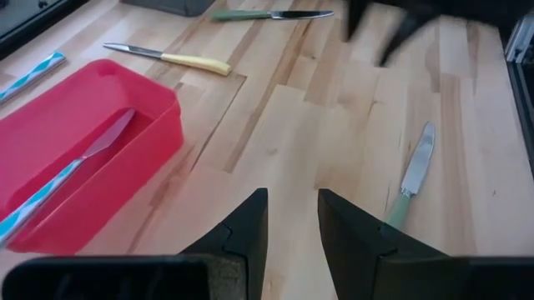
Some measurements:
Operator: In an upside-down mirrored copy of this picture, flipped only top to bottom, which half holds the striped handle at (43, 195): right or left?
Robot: left
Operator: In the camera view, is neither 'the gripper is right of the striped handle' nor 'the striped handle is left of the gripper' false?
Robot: yes
